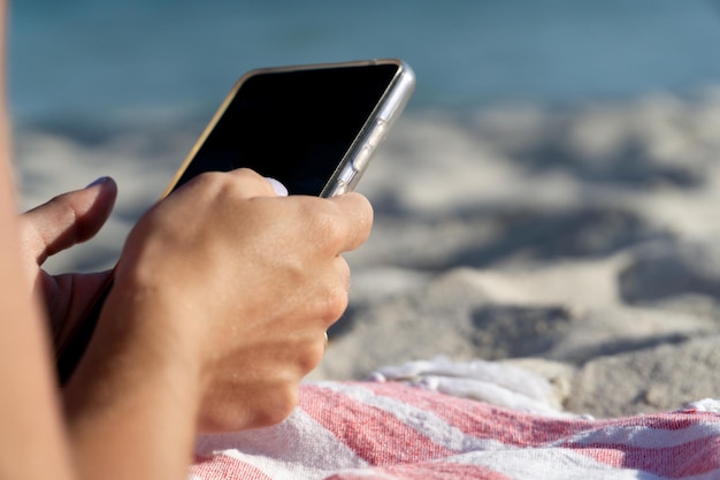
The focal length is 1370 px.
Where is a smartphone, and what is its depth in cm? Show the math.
Pixel: (284, 142)
Edges: (56, 342), (395, 59)
Apparent size = √((395 − 56)² + (342 − 59)²) = 442 px
Real size ≈ 14.8 cm
Distance from the camera = focal length × real size / apparent size = 1370 × 14.8 / 442 = 45.9 cm
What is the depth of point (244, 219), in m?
0.361
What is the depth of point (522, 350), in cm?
60.3
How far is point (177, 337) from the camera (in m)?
0.333
